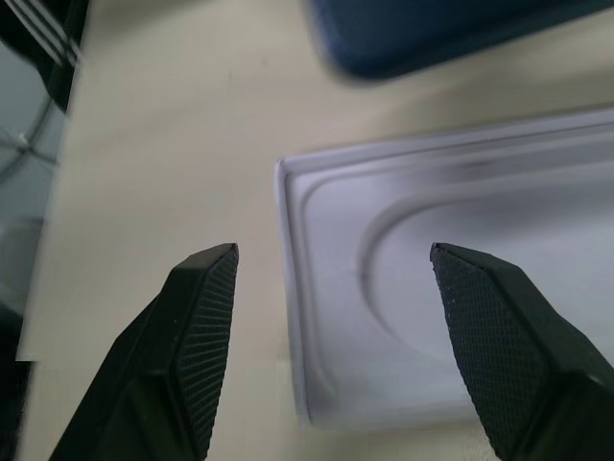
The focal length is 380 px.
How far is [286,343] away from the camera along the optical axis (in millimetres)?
118

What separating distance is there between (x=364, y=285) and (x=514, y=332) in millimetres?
64

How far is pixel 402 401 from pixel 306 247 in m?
0.06

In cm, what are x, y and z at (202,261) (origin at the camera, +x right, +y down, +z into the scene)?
(-2.2, 0.7, 8.3)

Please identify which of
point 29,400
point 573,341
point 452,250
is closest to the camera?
point 573,341

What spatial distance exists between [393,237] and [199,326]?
0.280ft

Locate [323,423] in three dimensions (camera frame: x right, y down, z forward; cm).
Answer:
(0.6, 5.3, 10.4)

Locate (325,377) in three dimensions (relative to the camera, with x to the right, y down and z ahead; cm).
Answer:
(0.7, 4.4, 11.2)

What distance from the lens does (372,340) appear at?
118 millimetres

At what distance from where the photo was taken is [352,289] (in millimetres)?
127

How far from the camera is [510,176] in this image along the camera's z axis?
14.1 centimetres

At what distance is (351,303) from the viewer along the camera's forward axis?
12.5cm

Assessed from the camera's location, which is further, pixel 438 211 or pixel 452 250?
pixel 438 211

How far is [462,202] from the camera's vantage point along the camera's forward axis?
0.455 feet

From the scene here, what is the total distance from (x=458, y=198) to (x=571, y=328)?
0.273 feet

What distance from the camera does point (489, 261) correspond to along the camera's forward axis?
0.260 ft

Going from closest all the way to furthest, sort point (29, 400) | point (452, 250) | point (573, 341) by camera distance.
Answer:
point (573, 341), point (452, 250), point (29, 400)

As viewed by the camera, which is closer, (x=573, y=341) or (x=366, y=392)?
(x=573, y=341)

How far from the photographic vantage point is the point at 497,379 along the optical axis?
70 mm

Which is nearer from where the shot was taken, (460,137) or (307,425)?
(307,425)

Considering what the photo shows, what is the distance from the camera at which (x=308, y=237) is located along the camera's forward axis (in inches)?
5.46

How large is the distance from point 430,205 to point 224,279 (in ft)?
0.28
